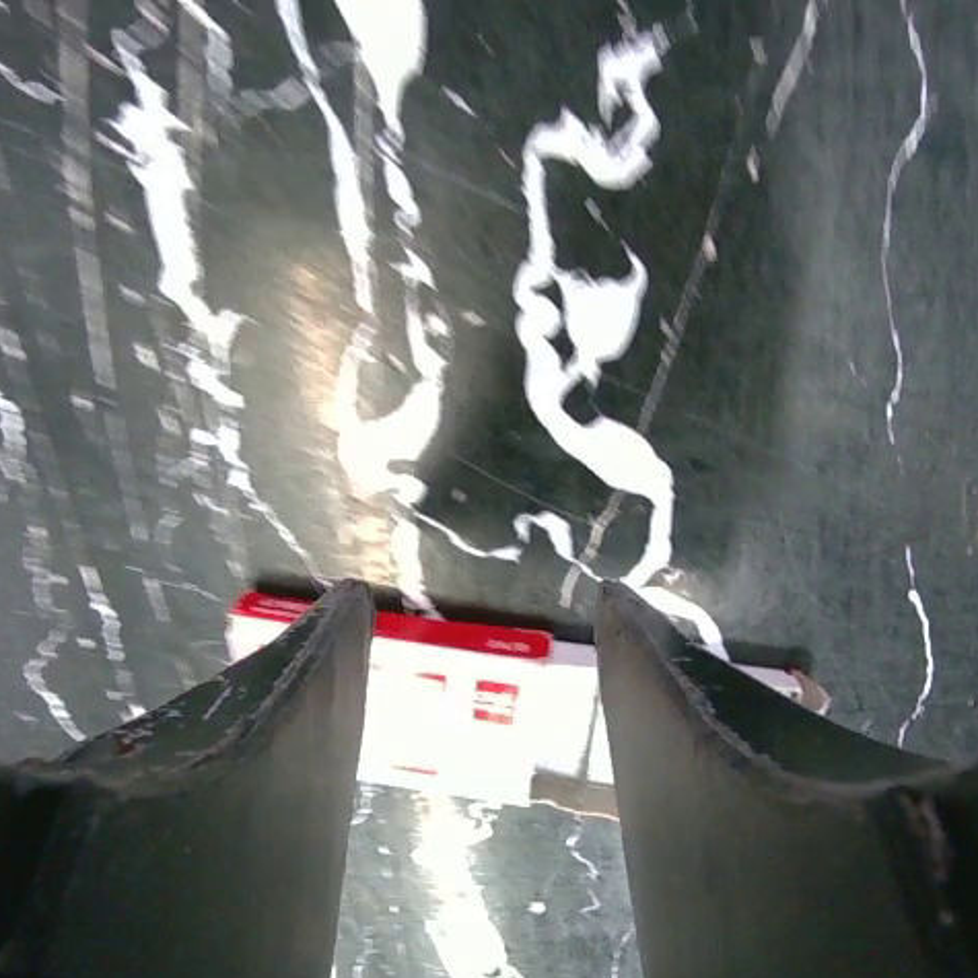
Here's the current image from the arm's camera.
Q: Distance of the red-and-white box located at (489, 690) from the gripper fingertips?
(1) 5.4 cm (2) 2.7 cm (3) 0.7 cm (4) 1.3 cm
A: (2) 2.7 cm
